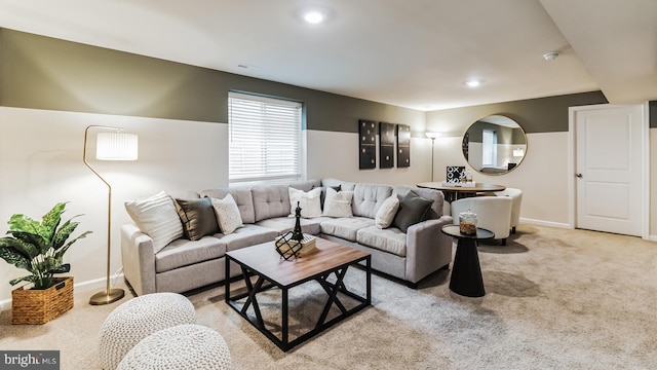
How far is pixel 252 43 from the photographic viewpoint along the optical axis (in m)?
2.94

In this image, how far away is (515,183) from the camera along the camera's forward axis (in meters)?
5.89

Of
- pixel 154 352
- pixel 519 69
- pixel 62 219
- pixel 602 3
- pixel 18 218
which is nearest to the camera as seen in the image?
pixel 154 352

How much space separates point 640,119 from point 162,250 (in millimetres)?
6655

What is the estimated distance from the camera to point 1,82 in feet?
8.38

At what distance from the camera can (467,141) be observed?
6480 millimetres

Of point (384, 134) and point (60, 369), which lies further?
point (384, 134)

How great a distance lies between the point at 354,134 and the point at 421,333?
3.91 m

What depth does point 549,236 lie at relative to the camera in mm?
4781

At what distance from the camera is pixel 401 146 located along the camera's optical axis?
647cm

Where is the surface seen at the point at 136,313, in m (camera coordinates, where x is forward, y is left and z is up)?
(1.77, 1.11, -0.74)

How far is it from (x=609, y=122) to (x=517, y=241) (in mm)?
2472

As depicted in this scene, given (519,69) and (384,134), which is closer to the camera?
(519,69)

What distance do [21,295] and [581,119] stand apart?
24.2ft

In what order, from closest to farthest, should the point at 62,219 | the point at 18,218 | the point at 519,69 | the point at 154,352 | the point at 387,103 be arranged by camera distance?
the point at 154,352, the point at 18,218, the point at 62,219, the point at 519,69, the point at 387,103

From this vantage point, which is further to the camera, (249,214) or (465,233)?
(249,214)

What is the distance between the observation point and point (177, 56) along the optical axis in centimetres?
328

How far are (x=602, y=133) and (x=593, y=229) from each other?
63.1 inches

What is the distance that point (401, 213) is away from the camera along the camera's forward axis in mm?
3324

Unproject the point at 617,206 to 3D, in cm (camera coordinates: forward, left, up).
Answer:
(491, -462, -34)

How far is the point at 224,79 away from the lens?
12.7ft

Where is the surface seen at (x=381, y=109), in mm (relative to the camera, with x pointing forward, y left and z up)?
(6043, -1041, 1486)

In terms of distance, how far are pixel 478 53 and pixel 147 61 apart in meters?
3.49
